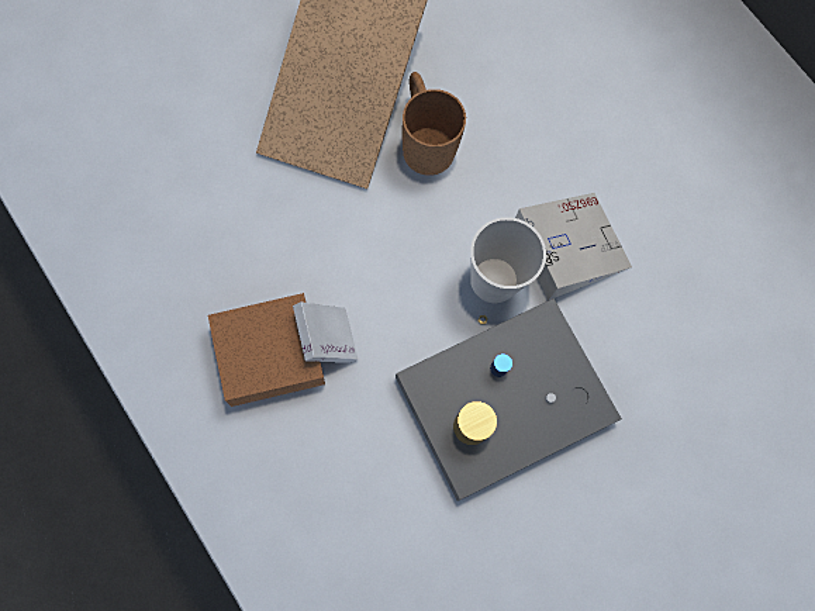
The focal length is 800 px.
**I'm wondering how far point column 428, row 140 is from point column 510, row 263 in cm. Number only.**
18.2

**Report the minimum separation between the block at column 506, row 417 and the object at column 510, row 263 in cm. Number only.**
2.2

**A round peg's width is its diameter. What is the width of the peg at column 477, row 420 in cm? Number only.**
3.9

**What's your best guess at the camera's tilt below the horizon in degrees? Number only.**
74

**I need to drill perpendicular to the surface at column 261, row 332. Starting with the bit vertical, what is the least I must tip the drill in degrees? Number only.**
0

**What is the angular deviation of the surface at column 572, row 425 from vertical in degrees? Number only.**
90

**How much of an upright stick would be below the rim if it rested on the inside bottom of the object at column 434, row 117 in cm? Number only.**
7.7

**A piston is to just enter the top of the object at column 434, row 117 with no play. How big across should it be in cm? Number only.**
6.6

